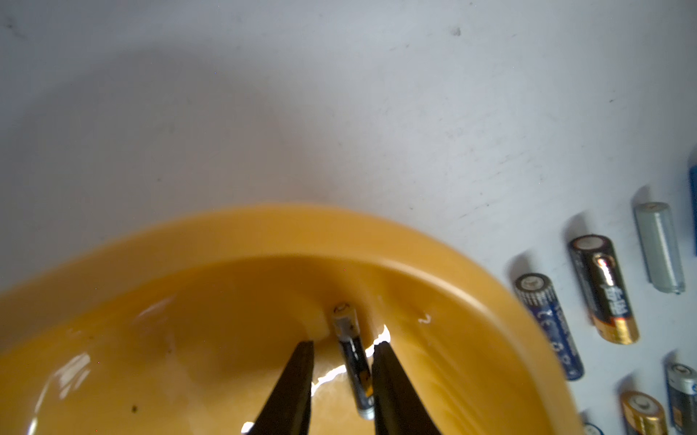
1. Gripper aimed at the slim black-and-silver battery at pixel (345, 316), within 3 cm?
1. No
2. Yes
2.
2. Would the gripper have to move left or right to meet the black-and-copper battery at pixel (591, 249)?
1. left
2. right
2.
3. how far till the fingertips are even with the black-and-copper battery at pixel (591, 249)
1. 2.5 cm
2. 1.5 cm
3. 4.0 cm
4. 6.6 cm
1.
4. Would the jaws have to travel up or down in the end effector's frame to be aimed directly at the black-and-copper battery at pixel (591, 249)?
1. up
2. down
1.
